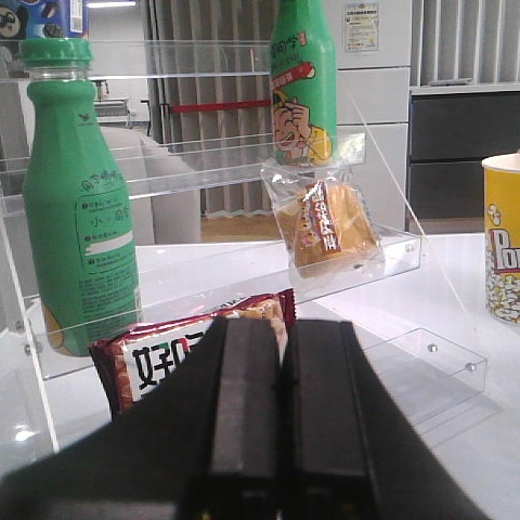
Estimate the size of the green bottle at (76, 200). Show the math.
True size ≈ 18.6 cm
Edges: (51, 39), (98, 338)
Size in pixels = √((98 − 51)² + (338 − 39)²) = 303 px
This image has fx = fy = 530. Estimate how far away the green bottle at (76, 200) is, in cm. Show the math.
Distance from the camera = focal length × true size ÷ size in pixels = 530 × 18.6 ÷ 303 = 32.5 cm
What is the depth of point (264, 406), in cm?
8.6
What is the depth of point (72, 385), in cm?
52.3
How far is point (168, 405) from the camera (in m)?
0.083
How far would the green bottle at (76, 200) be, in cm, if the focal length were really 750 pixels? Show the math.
Distance from the camera = focal length × true size ÷ size in pixels = 750 × 18.6 ÷ 303 = 46.0 cm
